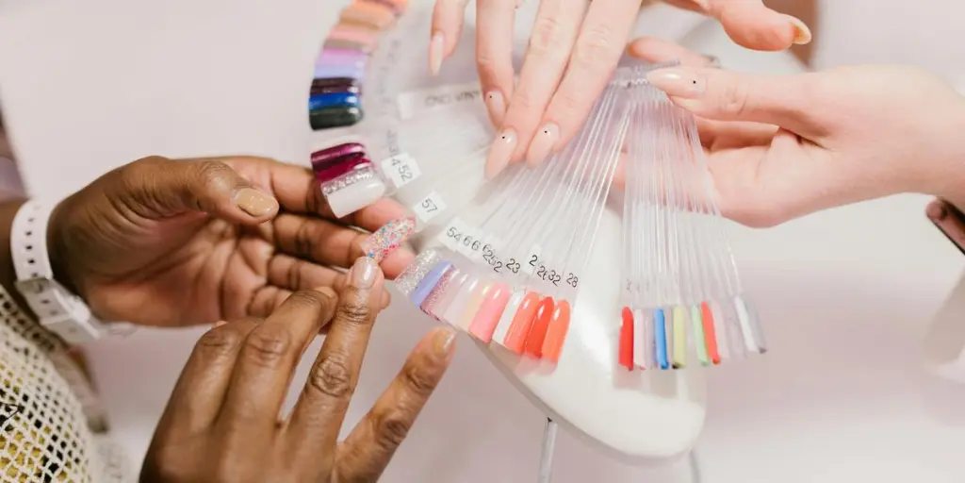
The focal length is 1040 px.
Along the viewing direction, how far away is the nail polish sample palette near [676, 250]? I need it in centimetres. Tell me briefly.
The depth of the nail polish sample palette near [676, 250] is 43.4 centimetres.

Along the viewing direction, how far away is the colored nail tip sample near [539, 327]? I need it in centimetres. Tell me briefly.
The depth of the colored nail tip sample near [539, 327] is 40.8 centimetres.

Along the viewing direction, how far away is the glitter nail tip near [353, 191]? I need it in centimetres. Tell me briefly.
The depth of the glitter nail tip near [353, 191] is 43.2 centimetres.

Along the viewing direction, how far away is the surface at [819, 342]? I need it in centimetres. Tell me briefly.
The depth of the surface at [819, 342] is 54.1 centimetres.

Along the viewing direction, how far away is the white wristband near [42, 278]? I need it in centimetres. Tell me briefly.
The depth of the white wristband near [42, 278] is 48.0 centimetres.

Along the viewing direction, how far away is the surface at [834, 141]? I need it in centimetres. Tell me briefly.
The depth of the surface at [834, 141] is 42.2 centimetres.

